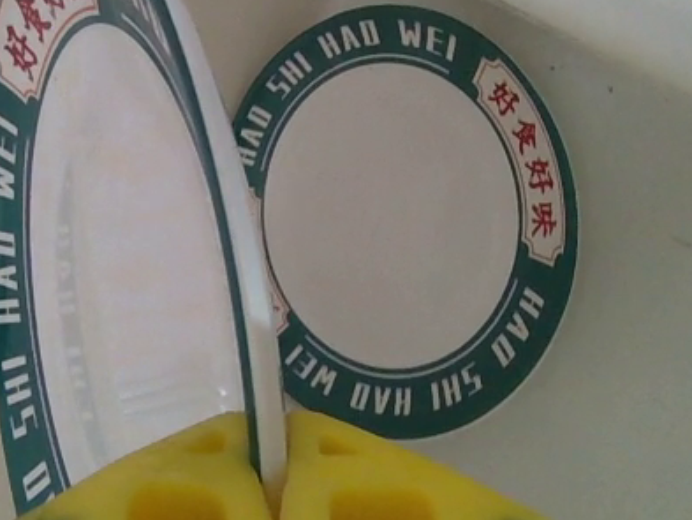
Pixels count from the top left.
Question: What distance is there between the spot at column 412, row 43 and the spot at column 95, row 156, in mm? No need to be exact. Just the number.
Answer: 154

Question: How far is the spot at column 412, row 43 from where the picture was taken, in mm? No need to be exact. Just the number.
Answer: 273

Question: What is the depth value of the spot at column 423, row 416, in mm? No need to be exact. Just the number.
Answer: 285

